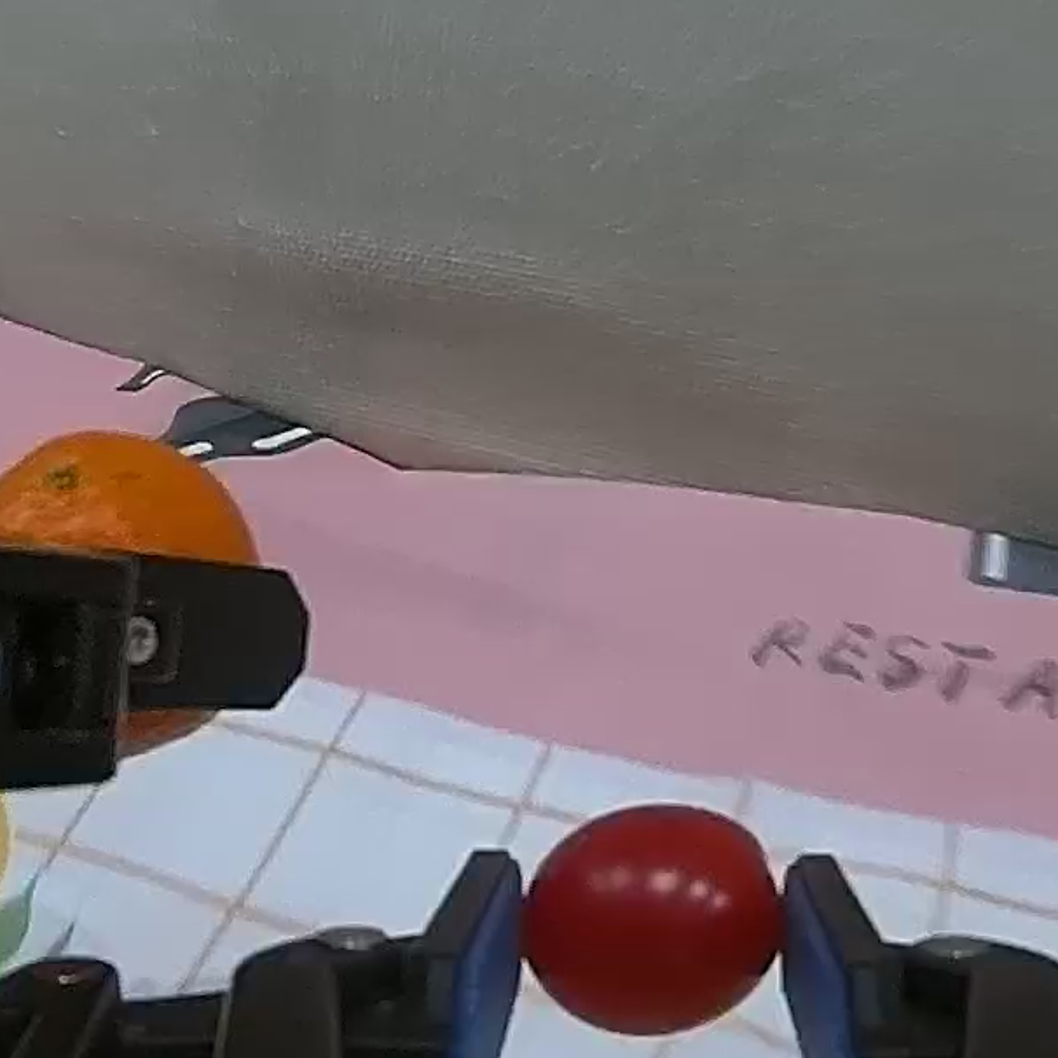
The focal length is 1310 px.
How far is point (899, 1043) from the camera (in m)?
0.09
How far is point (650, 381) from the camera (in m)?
0.39
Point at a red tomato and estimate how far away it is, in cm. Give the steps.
Pixel: (652, 924)
Opposite edges: (619, 810), (681, 1028)
Apparent size = √((681 - 619)² + (1028 - 810)²) = 227 px
True size ≈ 2.4 cm
Distance from the camera = focal length × true size / apparent size = 1310 × 2.4 / 227 = 13.9 cm
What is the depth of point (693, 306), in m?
0.38
